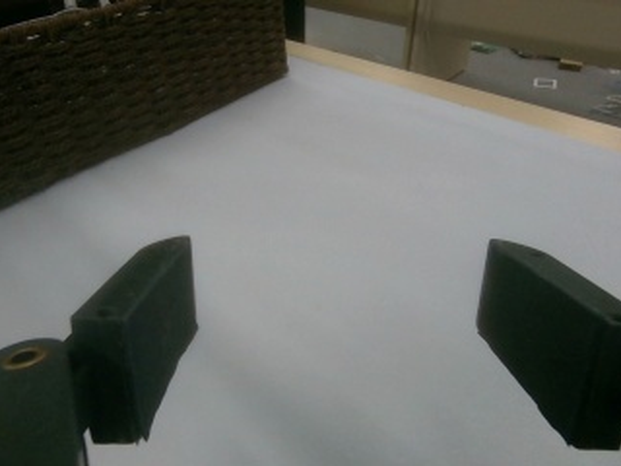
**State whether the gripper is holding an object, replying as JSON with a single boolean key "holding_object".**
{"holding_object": false}

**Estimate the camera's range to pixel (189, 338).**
9.7 centimetres

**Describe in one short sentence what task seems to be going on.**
The gripper is open and empty over a white surface, so no specific task is clear yet.

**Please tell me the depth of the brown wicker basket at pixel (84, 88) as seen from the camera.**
33.7 centimetres

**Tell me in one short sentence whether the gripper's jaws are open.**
Yes, the gripper's jaws are open.

